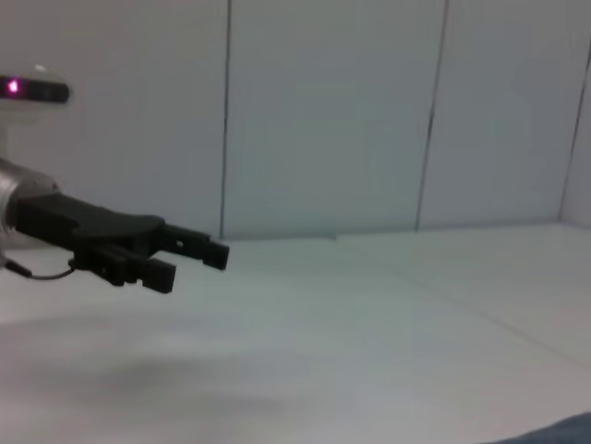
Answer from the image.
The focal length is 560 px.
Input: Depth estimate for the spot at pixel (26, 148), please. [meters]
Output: 0.752
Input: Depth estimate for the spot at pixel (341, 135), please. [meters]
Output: 0.932
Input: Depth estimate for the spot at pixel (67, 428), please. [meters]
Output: 0.380
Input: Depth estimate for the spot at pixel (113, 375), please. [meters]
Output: 0.452
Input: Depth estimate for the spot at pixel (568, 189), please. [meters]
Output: 1.189
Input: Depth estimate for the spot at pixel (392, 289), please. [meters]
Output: 0.716
